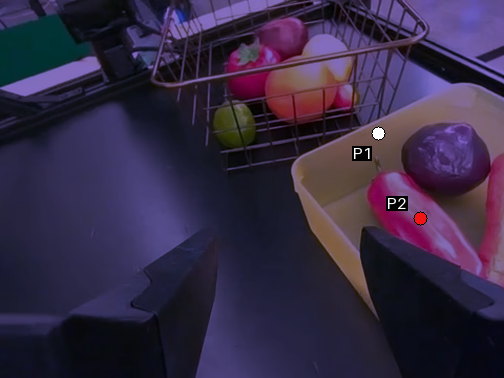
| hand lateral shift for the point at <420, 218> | 4.1in right. |
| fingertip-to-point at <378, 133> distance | 8.2in. |
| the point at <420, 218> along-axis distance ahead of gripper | 5.3in. |
